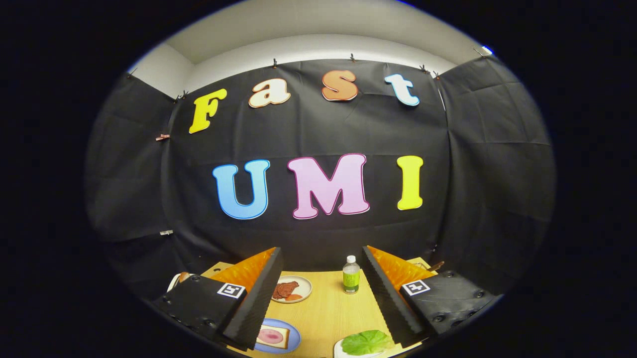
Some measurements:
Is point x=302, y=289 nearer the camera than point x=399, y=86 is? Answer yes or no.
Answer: yes
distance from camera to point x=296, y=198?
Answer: 70.4 centimeters
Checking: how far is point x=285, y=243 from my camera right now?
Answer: 72.1 centimeters
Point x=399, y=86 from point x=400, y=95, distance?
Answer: 7.3 centimeters
